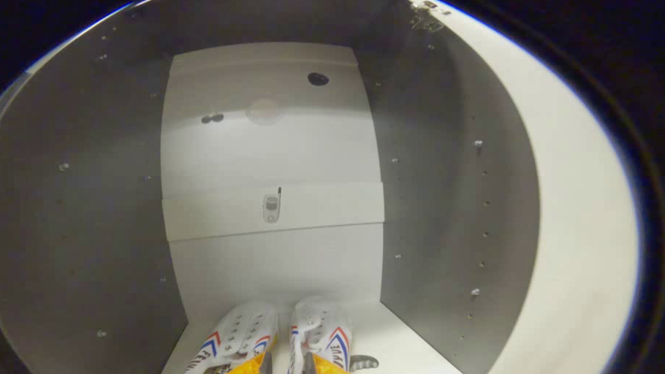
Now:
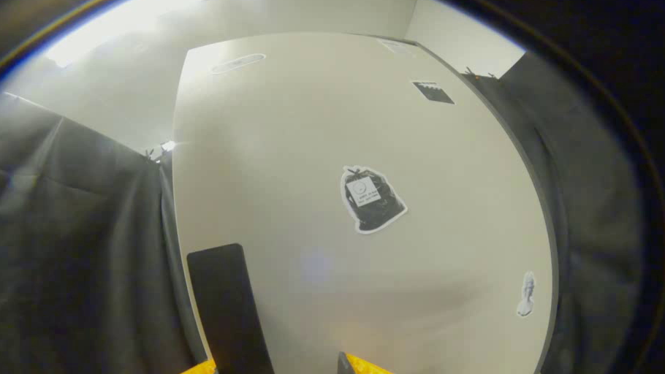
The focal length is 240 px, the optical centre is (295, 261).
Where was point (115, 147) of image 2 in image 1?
out of view
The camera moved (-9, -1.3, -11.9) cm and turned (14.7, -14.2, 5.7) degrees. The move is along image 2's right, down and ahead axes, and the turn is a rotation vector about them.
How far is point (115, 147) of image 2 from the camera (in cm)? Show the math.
Match in image 1: out of view, so can't triangulate
Estimated depth ≈ 62.5 cm
